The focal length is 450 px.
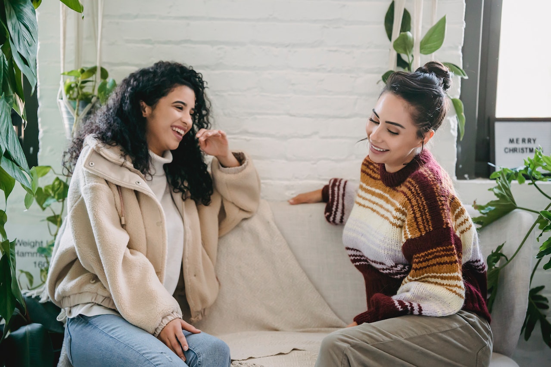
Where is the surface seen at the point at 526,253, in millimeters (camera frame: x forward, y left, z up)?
(1434, -805, -224)

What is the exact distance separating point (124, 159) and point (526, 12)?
5.70 ft

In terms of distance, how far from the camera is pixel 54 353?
4.56 ft

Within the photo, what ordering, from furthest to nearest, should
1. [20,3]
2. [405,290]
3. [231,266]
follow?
[231,266]
[405,290]
[20,3]

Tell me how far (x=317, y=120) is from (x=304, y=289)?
0.69m

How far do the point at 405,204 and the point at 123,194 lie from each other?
0.86m

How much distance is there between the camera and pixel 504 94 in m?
1.95

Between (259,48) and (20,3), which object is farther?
(259,48)

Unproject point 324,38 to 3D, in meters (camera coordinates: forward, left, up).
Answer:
(1.81, -0.20, 0.59)

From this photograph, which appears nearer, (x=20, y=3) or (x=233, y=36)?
(x=20, y=3)

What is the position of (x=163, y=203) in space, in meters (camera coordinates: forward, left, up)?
(1.56, 0.39, -0.07)

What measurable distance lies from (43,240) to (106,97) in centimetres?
76

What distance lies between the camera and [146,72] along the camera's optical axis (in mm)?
1510

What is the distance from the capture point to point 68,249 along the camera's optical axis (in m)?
1.33

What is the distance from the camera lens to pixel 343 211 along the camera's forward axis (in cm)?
169

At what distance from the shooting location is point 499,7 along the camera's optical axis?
188 centimetres

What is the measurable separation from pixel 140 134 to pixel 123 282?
1.57ft

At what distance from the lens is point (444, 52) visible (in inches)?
71.4

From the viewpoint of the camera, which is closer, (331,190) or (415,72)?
(415,72)

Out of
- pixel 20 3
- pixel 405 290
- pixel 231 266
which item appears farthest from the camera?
pixel 231 266

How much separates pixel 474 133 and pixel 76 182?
1.61 metres

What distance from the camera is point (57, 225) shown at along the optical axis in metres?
1.87

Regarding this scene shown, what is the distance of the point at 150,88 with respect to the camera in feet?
4.82
